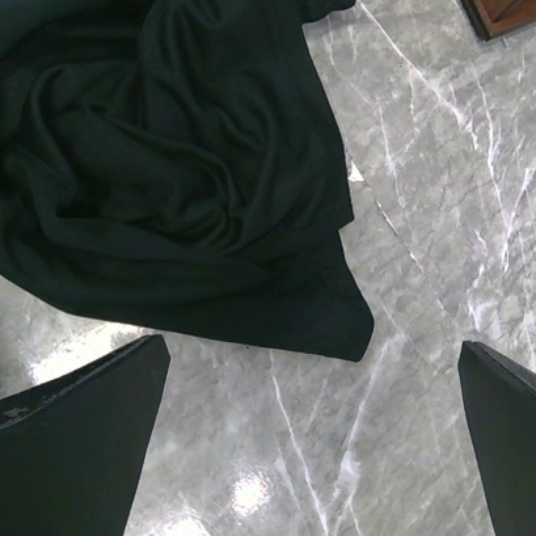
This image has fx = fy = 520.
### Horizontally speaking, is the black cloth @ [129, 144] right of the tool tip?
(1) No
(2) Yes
(1) No

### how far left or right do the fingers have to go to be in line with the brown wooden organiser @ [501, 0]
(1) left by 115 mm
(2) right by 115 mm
(2) right by 115 mm

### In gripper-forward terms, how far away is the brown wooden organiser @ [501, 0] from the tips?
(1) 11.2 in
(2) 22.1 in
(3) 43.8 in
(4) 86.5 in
(1) 11.2 in

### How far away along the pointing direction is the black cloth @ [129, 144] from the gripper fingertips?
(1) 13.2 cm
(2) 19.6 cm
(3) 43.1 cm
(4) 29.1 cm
(1) 13.2 cm

